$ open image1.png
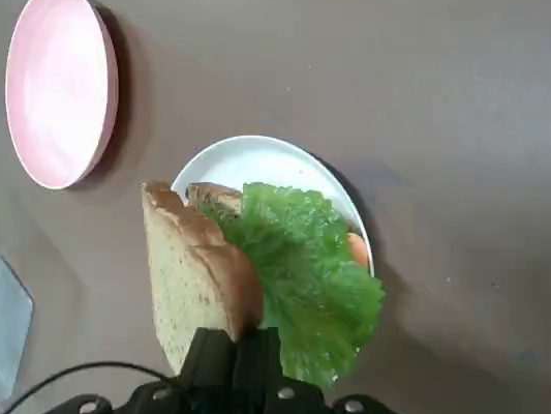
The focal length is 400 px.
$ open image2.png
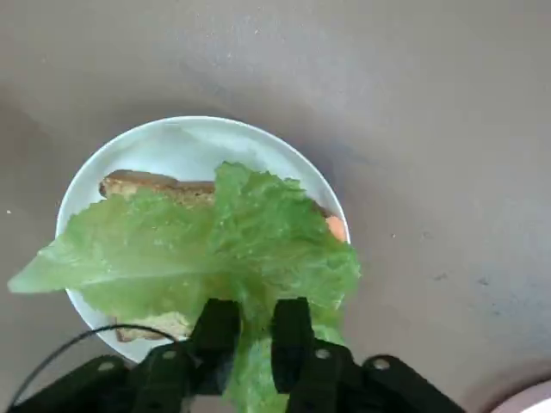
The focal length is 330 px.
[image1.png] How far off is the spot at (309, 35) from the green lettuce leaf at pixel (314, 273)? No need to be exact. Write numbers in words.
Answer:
Sixteen centimetres.
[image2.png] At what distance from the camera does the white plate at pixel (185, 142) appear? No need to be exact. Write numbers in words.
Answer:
Twenty centimetres.
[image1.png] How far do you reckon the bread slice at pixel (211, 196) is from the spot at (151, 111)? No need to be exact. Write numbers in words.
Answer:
Twelve centimetres.
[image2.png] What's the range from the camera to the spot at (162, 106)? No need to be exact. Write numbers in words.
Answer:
Twenty centimetres.
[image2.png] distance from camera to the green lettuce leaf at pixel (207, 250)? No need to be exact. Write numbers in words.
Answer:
Fifteen centimetres.
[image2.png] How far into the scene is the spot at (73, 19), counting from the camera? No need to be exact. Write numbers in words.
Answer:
Nineteen centimetres.
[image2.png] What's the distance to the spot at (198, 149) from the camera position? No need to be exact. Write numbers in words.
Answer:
Twenty centimetres.
